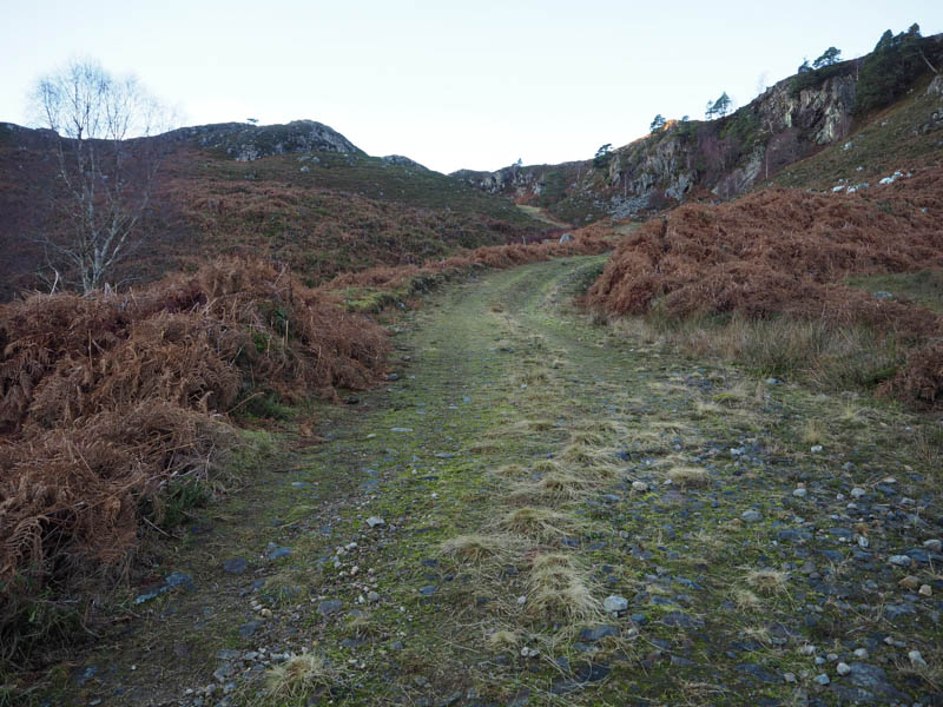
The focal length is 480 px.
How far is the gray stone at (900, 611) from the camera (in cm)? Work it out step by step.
Opposite edges: (884, 614), (916, 610)
Actual size ≈ 16.8 cm
Size in the image = sqrt((916 - 884)^2 + (614 - 610)^2) = 32 px
Distance from the camera = focal length * actual size / size in the image = 480 * 16.8 / 32 = 252.0 cm
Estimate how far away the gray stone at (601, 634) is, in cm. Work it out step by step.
Opposite edges: (581, 637), (616, 628)
Actual size ≈ 18.9 cm
Size in the image = sqrt((616 - 581)^2 + (637 - 628)^2) = 36 px
Distance from the camera = focal length * actual size / size in the image = 480 * 18.9 / 36 = 252.0 cm
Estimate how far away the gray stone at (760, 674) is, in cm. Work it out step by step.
Opposite edges: (737, 665), (777, 679)
Actual size ≈ 19.6 cm
Size in the image = sqrt((777 - 737)^2 + (679 - 665)^2) = 42 px
Distance from the camera = focal length * actual size / size in the image = 480 * 19.6 / 42 = 224.0 cm
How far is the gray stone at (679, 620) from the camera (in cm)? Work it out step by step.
Opposite edges: (662, 617), (702, 623)
Actual size ≈ 21.6 cm
Size in the image = sqrt((702 - 662)^2 + (623 - 617)^2) = 40 px
Distance from the camera = focal length * actual size / size in the image = 480 * 21.6 / 40 = 259.2 cm
